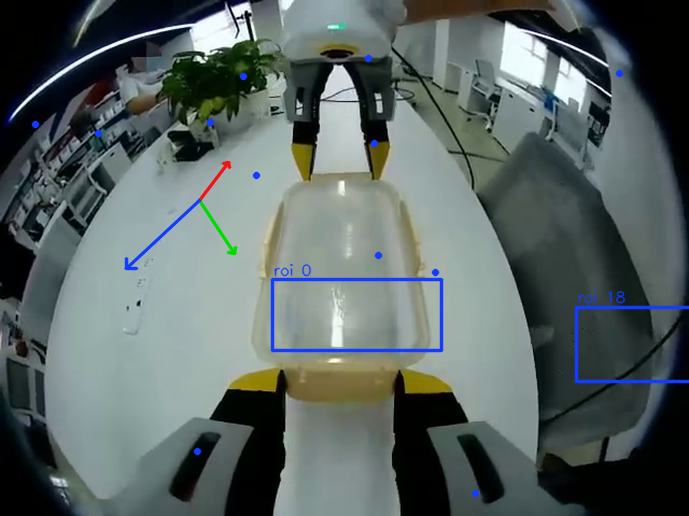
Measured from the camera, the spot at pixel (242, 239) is 0.318 m away.
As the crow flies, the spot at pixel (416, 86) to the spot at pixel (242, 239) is 4.532 m.
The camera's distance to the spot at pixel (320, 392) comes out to 0.107 m.
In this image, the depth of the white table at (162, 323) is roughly 0.249 m.
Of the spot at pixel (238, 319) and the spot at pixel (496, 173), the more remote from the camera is the spot at pixel (496, 173).
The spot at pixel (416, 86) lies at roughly 3.058 m from the camera.
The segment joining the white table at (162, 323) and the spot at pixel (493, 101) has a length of 3.487 m.
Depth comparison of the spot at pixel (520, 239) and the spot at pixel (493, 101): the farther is the spot at pixel (493, 101).
